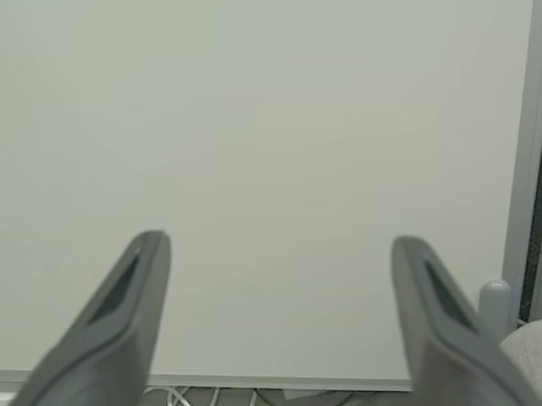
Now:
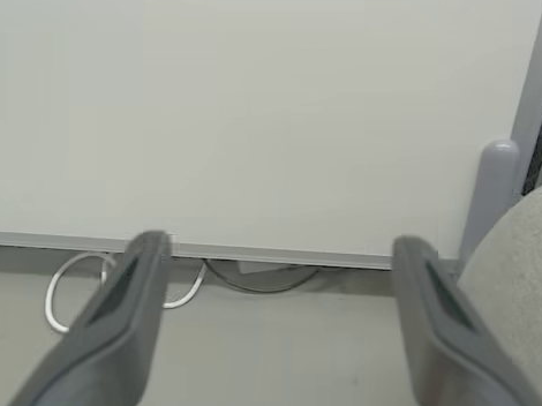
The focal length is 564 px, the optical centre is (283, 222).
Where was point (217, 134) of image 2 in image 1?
[265, 287]
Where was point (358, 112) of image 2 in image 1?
[376, 265]
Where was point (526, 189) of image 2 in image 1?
[519, 322]
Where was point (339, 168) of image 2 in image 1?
[365, 309]
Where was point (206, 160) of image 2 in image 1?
[256, 308]
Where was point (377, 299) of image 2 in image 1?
out of view
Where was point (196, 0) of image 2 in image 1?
[248, 190]
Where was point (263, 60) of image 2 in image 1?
[300, 230]
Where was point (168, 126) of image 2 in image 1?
[226, 282]
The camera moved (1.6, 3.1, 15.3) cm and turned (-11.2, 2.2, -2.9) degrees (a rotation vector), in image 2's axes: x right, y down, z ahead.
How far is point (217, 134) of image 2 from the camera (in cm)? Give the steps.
Match in image 1: (265, 287)
Lens distortion: small
Corrected for the turn = (265, 287) rotated by (11.2, -2.2, 2.9) degrees = (243, 175)
Parallax in y = 175 - 134 = 41 px
Pixels from centre = 175 - 222 = -47 px
Depth = (focal length · move down - pixels from centre · move ahead) / parallax = (564 · 3.1 - (-47) · 15.3) / 41 = (1748.4 - (-719.1)) / 41 = 2467.5 / 41 = 60.2 cm
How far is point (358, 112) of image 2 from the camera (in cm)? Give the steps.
Match in image 1: (376, 265)
Lens distortion: small
Corrected for the turn = (376, 265) rotated by (11.2, -2.2, 2.9) degrees = (355, 159)
Parallax in y = 159 - 112 = 47 px
Pixels from centre = 159 - 222 = -63 px
Depth = (focal length · move down - pixels from centre · move ahead) / parallax = (564 · 3.1 - (-63) · 15.3) / 47 = (1748.4 - (-963.9)) / 47 = 2712.3 / 47 = 57.7 cm
